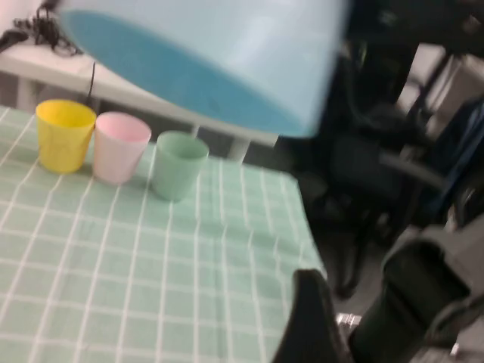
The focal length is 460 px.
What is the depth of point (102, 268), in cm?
54.5
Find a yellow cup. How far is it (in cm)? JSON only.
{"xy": [66, 121], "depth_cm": 67.1}
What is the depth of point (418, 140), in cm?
203.2
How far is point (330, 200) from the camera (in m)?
1.918
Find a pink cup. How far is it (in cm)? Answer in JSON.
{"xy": [123, 135], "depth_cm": 69.5}
